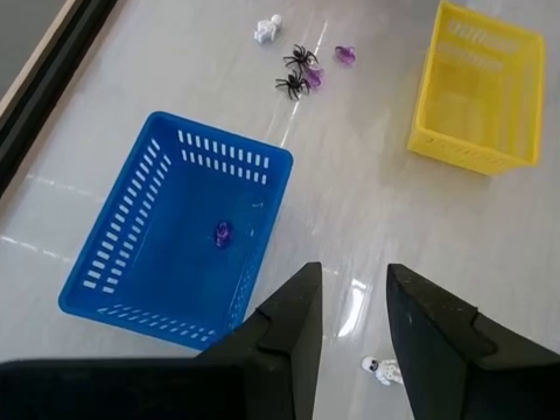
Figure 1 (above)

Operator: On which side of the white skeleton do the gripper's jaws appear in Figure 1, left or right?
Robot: left
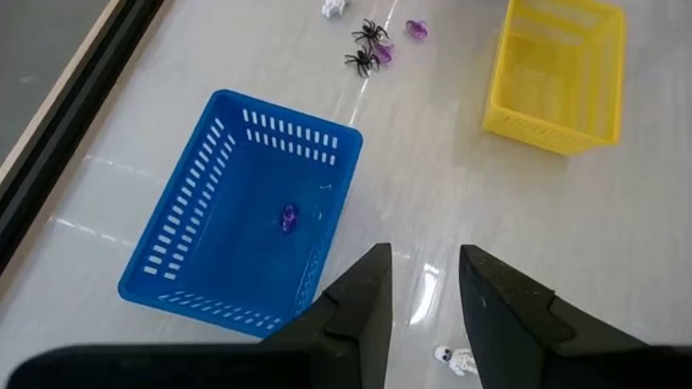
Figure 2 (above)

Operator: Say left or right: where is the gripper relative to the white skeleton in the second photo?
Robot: left
